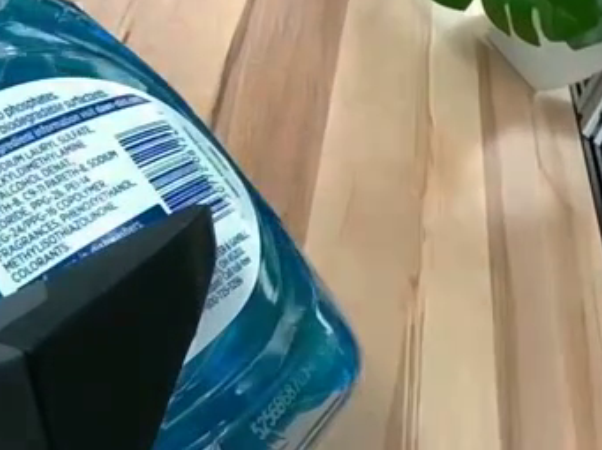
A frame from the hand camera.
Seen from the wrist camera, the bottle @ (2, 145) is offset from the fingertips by 3.0 inches to the left.
